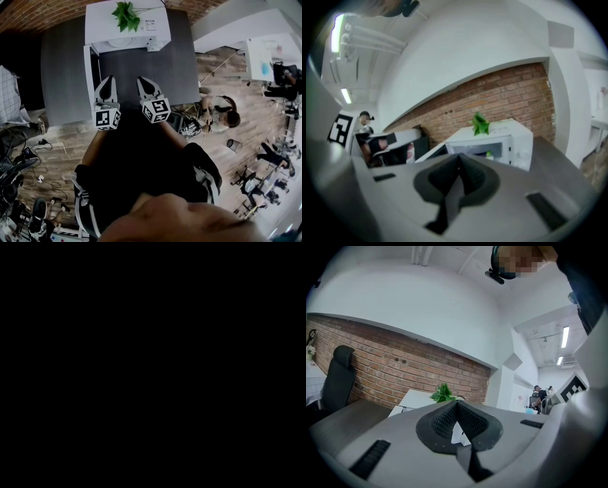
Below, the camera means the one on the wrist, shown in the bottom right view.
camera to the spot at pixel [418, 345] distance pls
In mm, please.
It's about 605 mm away.
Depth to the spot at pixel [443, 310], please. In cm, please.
Maybe 60.7 cm.
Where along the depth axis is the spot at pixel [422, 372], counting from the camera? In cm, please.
The spot at pixel [422, 372] sits about 60.5 cm away.
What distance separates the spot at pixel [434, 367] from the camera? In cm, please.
I'd estimate 65.8 cm.
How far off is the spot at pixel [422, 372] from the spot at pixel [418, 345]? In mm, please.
Close to 258 mm.
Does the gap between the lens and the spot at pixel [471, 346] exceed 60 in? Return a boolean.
False
